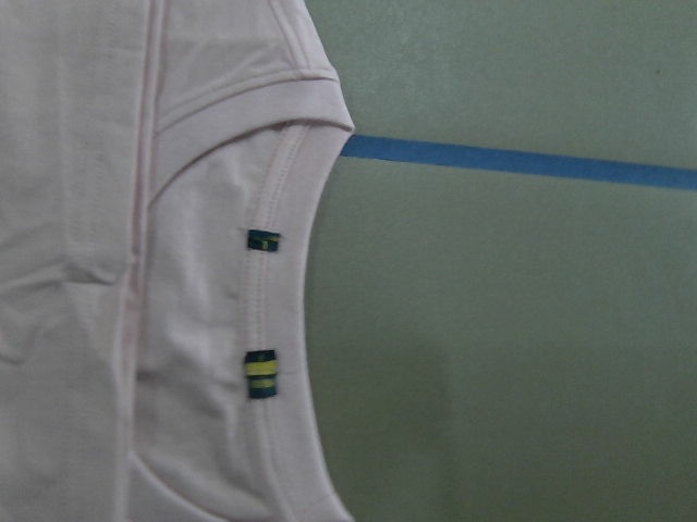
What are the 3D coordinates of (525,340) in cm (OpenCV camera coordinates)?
(7.6, 3.5, 21.8)

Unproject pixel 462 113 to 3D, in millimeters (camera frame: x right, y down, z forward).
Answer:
(51, -66, 228)

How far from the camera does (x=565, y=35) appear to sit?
24.0 centimetres

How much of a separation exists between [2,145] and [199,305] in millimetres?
99

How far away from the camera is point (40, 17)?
20.5 cm

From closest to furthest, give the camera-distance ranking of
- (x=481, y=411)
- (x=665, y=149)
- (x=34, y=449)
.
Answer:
1. (x=34, y=449)
2. (x=481, y=411)
3. (x=665, y=149)

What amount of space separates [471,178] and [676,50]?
0.13 meters

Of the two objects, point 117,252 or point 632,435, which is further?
point 632,435

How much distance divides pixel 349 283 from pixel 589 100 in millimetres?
144

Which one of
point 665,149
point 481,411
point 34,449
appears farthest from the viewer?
point 665,149

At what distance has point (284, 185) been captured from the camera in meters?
0.21

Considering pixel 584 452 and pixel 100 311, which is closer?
pixel 100 311

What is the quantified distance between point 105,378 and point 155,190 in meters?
0.07

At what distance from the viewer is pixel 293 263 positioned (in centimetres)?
20.6

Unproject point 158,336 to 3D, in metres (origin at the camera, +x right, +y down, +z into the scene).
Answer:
(-0.073, 0.029, 0.191)

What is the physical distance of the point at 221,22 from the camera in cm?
21.2

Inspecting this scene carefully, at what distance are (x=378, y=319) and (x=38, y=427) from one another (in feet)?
0.44

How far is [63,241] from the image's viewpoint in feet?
0.62

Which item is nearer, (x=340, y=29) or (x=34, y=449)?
(x=34, y=449)

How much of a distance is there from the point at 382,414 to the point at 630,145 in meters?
0.17

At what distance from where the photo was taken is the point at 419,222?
0.22m

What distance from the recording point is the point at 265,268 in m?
0.20

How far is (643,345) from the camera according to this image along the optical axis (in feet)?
0.74
